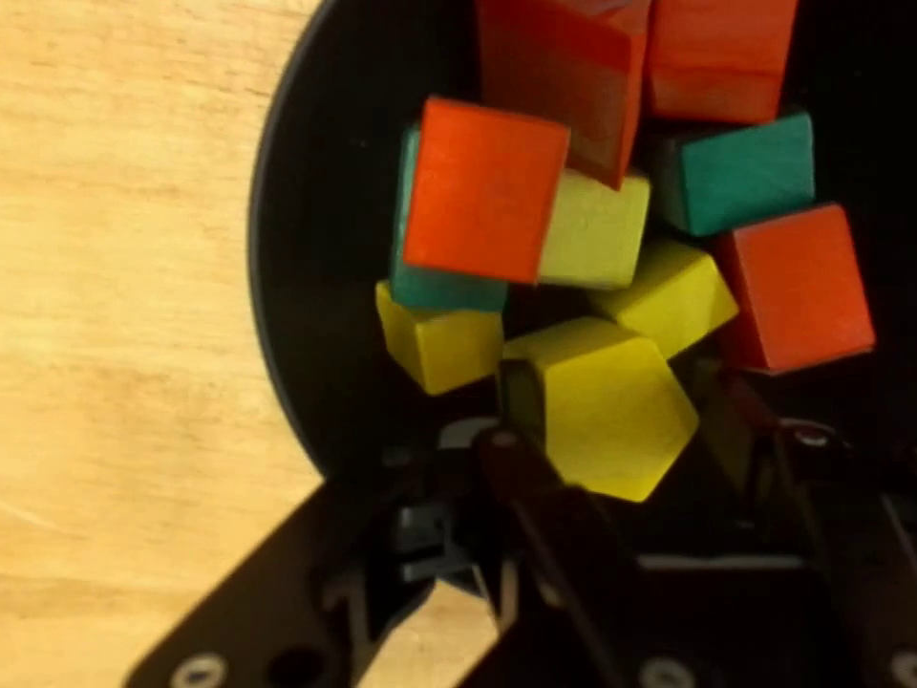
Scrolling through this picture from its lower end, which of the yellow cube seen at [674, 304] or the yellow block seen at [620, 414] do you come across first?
the yellow block
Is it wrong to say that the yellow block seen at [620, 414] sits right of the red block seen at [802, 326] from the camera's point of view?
yes
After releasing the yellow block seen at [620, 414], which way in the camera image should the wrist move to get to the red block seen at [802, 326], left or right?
right
